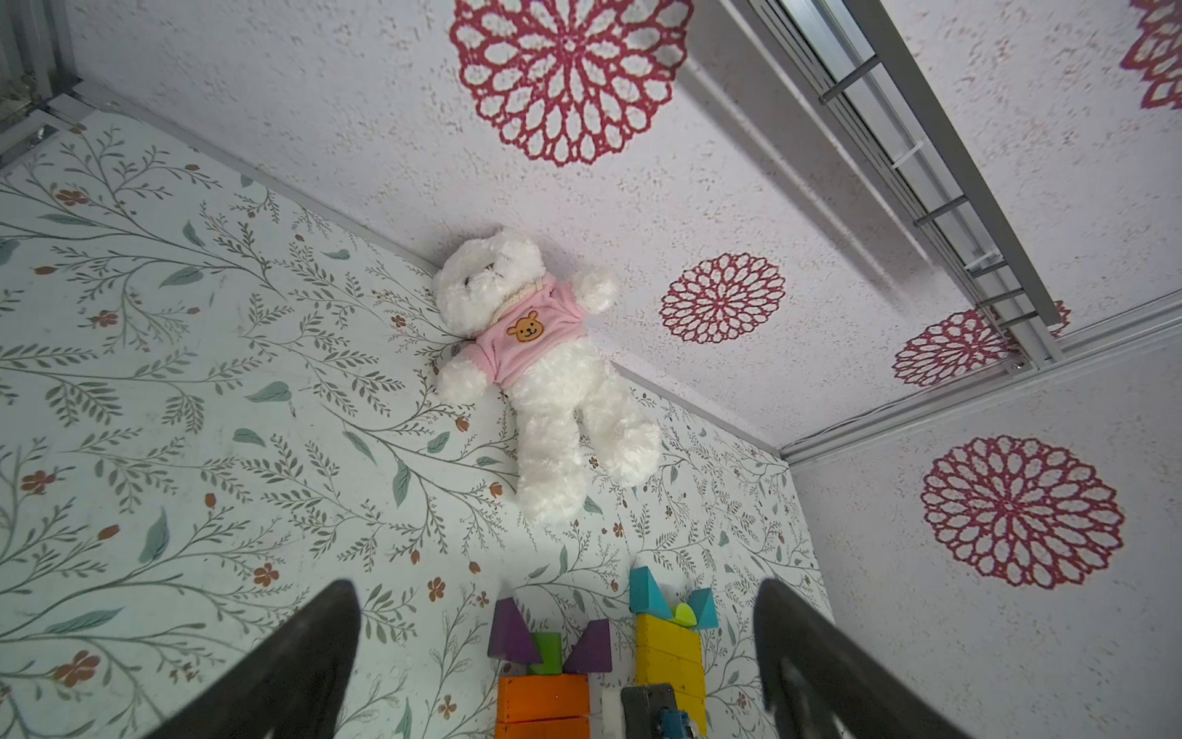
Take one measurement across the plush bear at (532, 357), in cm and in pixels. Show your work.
Real span ~ 28.9 cm
Opposite edges: (497, 233), (576, 510)
Span in pixels = sqrt((576 - 497)**2 + (510 - 233)**2) = 288 px
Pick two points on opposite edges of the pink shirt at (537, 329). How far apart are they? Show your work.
Real span ~ 12.3 cm
Opposite edges: (488, 374), (574, 297)
Span in pixels = sqrt((574 - 488)**2 + (374 - 297)**2) = 115 px
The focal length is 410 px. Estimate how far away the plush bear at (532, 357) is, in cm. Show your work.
Distance from the camera = focal length * real span / span in pixels = 410 * 28.9 / 288 = 41.1 cm
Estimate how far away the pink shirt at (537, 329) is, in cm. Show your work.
Distance from the camera = focal length * real span / span in pixels = 410 * 12.3 / 115 = 43.9 cm
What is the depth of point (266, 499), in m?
0.31
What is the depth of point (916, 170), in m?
0.40
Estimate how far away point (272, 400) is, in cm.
34.4
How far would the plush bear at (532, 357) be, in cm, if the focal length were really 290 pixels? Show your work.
Distance from the camera = focal length * real span / span in pixels = 290 * 28.9 / 288 = 29.1 cm
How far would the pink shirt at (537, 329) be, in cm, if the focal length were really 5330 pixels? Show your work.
Distance from the camera = focal length * real span / span in pixels = 5330 * 12.3 / 115 = 570.1 cm
